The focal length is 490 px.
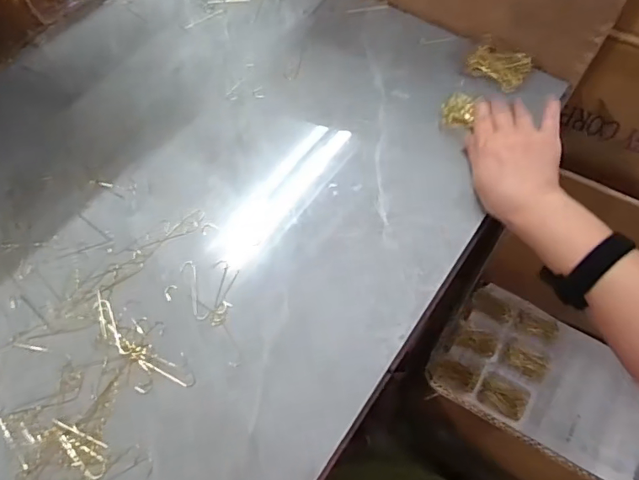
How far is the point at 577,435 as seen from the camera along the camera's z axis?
797 mm

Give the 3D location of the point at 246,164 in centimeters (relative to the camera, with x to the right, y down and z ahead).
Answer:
(-8.2, -8.4, 54.9)

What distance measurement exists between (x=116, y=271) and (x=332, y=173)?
245mm

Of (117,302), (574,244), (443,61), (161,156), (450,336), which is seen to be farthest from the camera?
(450,336)

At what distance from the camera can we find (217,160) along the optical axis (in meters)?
0.551

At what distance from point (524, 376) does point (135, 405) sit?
0.661 meters

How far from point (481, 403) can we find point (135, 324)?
615 mm

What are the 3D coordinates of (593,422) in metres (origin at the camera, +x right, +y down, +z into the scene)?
(0.468, 0.311, 0.818)

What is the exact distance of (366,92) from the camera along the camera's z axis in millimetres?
596

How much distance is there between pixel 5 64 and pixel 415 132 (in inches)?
20.70

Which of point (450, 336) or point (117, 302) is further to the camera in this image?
point (450, 336)

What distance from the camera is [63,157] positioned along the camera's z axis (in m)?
0.547

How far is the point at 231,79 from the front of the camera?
607mm

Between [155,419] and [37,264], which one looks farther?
[37,264]

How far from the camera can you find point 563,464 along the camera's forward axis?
456 mm

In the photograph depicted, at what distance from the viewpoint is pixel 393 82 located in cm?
59.9

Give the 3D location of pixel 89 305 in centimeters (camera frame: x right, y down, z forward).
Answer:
(-22.1, 6.3, 47.6)

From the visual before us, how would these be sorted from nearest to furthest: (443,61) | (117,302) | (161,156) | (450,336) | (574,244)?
(574,244), (117,302), (161,156), (443,61), (450,336)

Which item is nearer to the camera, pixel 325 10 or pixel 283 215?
pixel 283 215

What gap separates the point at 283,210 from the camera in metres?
0.521

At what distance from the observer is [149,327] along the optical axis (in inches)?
18.08

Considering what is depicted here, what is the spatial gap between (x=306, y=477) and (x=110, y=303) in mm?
243

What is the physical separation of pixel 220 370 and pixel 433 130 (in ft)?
1.157
